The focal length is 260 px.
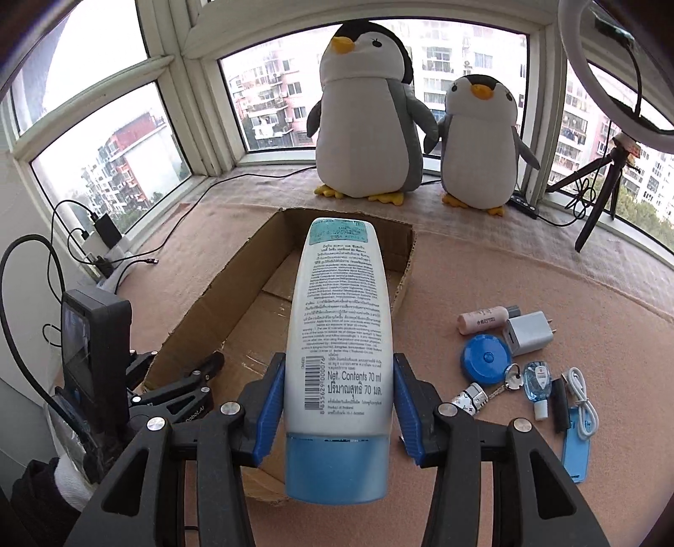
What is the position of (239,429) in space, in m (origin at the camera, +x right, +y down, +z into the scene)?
(-0.031, 0.043, 0.070)

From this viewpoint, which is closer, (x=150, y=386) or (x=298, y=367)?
(x=298, y=367)

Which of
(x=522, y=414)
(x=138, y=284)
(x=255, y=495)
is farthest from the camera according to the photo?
(x=138, y=284)

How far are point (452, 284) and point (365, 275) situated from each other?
19.3cm

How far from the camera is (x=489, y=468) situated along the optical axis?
0.495 ft

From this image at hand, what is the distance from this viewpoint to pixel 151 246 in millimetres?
429

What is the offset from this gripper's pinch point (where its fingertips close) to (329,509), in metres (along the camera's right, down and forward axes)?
(-0.008, 0.136, 0.024)

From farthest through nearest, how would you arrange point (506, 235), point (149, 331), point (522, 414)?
point (506, 235)
point (149, 331)
point (522, 414)

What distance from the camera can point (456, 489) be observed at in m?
0.04

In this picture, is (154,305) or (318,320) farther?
(154,305)

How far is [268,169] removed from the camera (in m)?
0.55

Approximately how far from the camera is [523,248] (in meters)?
0.29

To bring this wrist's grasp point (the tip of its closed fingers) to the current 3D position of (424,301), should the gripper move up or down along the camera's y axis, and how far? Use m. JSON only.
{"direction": "up", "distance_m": 0.026}

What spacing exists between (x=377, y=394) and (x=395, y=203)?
344mm

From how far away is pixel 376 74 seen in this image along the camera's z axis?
0.26 metres

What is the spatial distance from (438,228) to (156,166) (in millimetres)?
639

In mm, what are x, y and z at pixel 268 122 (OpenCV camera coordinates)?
(-169, -407, 512)

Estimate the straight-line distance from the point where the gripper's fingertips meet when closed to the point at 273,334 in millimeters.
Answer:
148

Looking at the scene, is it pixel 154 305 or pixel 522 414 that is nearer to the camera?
pixel 522 414

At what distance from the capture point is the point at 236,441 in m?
0.07

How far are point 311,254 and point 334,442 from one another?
0.280ft

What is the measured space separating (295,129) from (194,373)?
0.54 m

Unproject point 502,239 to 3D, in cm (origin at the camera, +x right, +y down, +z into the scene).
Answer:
(23.1, -7.5, 31.0)

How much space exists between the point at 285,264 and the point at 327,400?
0.25 meters

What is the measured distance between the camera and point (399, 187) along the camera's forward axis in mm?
374

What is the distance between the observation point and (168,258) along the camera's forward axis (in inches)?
15.32

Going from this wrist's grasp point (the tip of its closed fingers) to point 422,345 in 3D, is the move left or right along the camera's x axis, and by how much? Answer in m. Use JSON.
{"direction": "right", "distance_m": 0.079}
